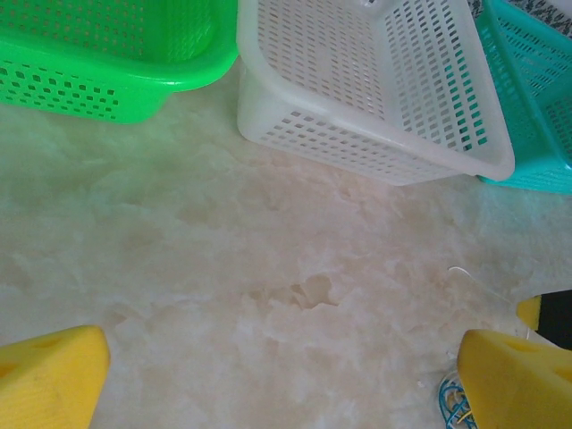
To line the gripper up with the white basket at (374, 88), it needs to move 11 centimetres to the right.
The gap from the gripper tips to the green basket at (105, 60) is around 15 centimetres.
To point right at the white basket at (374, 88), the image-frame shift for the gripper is up.
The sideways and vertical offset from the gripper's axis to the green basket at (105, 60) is 8 centimetres to the left and 7 centimetres up.
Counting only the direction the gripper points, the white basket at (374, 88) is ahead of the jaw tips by 38 centimetres.
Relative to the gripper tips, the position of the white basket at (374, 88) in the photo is higher.
